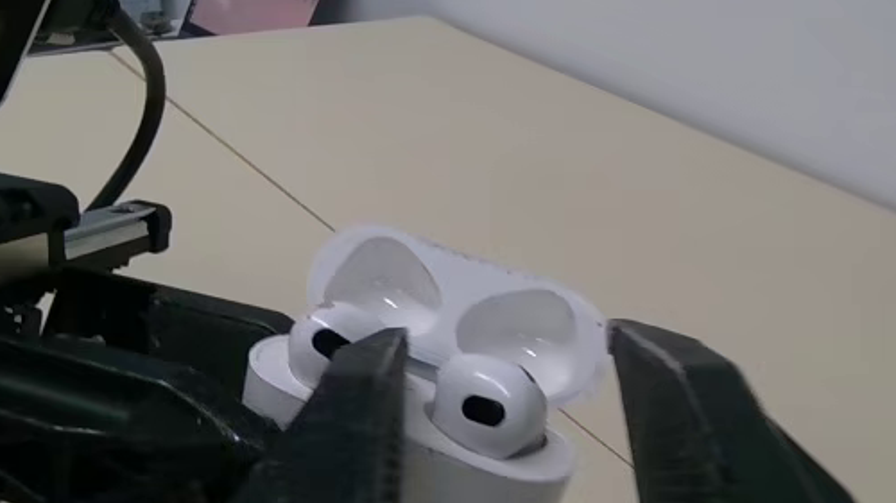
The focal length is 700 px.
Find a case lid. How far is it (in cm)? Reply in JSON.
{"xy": [459, 303], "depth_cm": 10.6}
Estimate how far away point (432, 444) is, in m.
0.093
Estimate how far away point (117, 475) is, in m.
0.091
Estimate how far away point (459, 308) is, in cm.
10.5
